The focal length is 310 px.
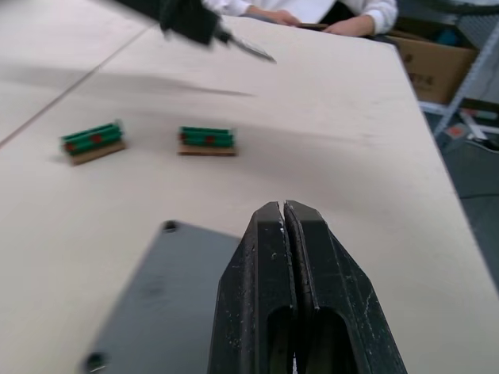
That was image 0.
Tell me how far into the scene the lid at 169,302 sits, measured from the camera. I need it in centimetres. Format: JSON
{"answer_cm": 12.5}
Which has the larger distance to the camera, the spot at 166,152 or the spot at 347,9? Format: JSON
{"answer": "spot at 347,9"}
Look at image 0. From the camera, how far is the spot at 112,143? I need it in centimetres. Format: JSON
{"answer_cm": 27.0}
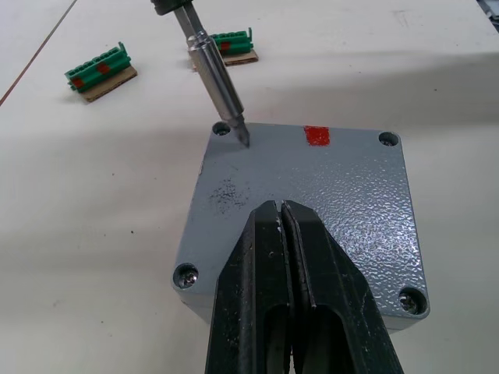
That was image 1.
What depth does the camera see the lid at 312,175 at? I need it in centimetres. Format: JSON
{"answer_cm": 11.2}
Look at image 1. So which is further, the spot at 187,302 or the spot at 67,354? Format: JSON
{"answer": "spot at 67,354"}
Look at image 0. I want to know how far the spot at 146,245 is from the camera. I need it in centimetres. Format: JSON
{"answer_cm": 20.5}
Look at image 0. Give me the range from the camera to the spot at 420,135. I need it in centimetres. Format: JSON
{"answer_cm": 34.6}
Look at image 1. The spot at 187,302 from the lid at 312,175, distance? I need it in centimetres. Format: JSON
{"answer_cm": 6.0}
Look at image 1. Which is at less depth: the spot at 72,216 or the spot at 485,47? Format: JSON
{"answer": "spot at 72,216"}
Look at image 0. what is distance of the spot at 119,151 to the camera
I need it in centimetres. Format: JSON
{"answer_cm": 26.9}
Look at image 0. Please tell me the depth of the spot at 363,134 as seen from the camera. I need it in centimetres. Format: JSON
{"answer_cm": 33.2}
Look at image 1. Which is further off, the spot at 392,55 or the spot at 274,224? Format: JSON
{"answer": "spot at 392,55"}
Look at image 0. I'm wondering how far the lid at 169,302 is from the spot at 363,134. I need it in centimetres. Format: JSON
{"answer_cm": 27.8}
